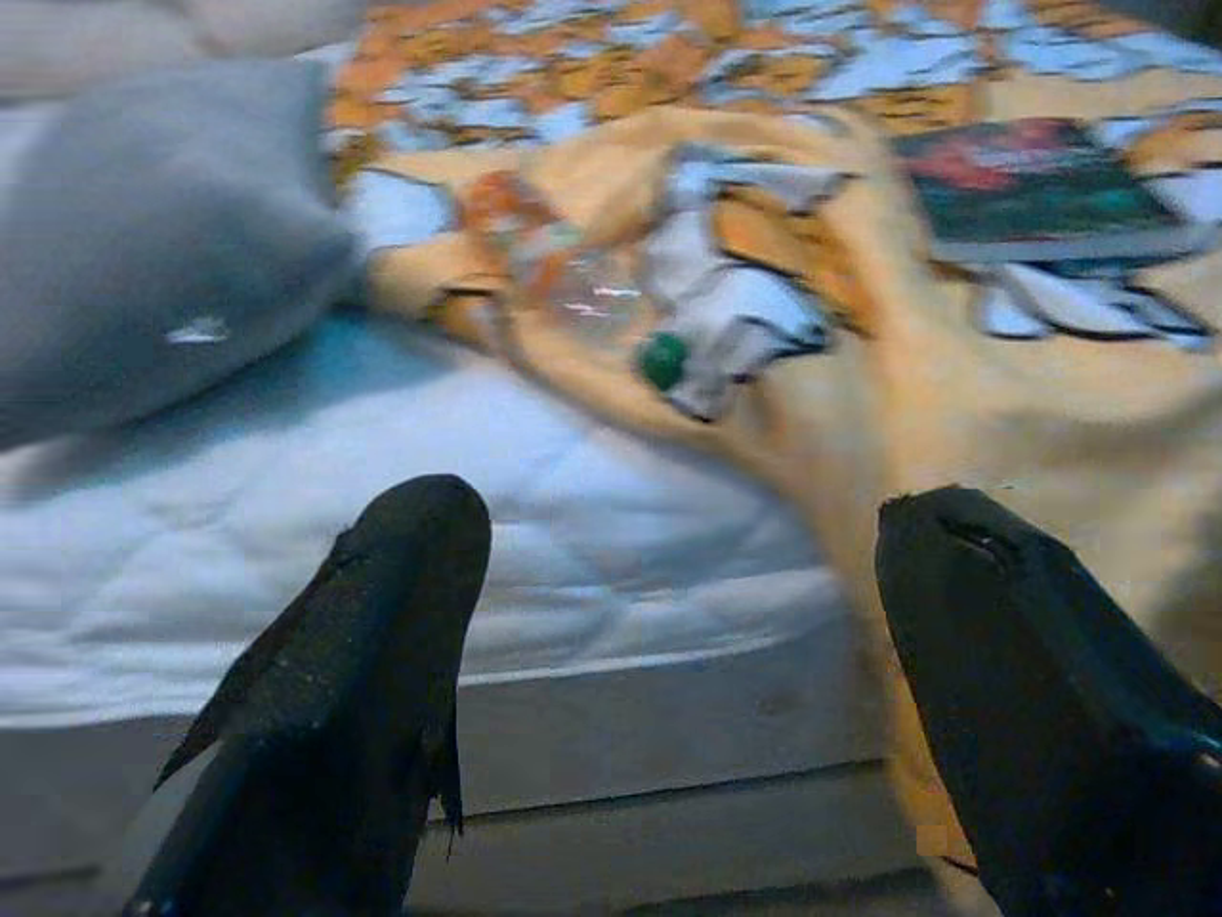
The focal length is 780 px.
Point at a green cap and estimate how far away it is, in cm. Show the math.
Pixel: (663, 354)
Edge pixels: (646, 377), (682, 340)
Size in pixels = √((682 - 646)² + (377 - 340)²) = 52 px
True size ≈ 2.8 cm
Distance = focal length × true size / size in pixels = 780 × 2.8 / 52 = 42.0 cm
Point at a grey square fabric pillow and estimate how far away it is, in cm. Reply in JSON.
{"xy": [176, 239], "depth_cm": 42.0}
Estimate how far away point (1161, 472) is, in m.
0.36
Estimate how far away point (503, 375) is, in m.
0.49
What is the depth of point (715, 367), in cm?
39.6
